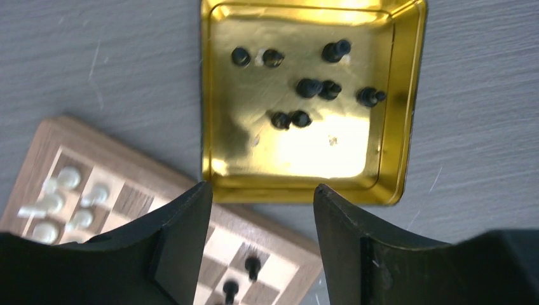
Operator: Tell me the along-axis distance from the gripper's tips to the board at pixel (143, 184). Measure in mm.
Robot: 57 millimeters more.
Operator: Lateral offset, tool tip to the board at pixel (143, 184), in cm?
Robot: About 10.7 centimeters to the left.
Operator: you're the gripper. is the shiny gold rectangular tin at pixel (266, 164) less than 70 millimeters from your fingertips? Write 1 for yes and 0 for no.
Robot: 0
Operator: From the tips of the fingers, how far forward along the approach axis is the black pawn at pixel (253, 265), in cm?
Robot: Close to 0.6 centimeters.
